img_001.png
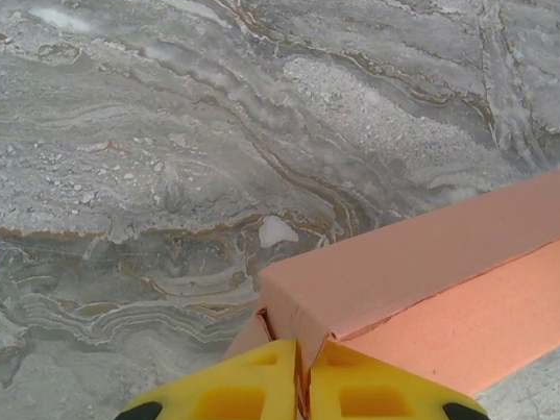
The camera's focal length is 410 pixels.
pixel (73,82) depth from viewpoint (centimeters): 23.1
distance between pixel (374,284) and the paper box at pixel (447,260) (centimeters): 2.2
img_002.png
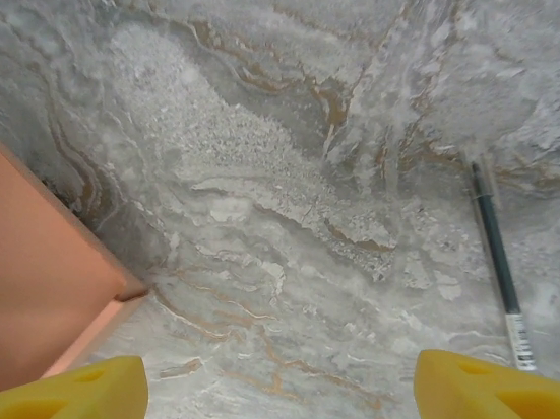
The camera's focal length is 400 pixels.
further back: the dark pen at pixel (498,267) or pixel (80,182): pixel (80,182)
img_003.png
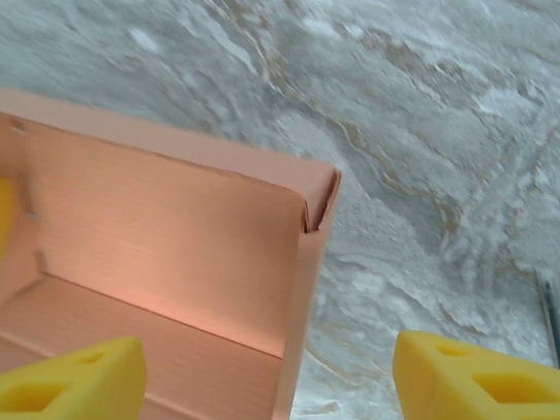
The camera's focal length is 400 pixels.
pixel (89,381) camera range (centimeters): 7.0
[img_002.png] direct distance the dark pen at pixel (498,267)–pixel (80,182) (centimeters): 24.5
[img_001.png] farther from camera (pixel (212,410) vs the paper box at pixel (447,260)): paper box at pixel (447,260)
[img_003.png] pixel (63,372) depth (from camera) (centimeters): 7.3
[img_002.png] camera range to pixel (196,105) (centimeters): 24.8
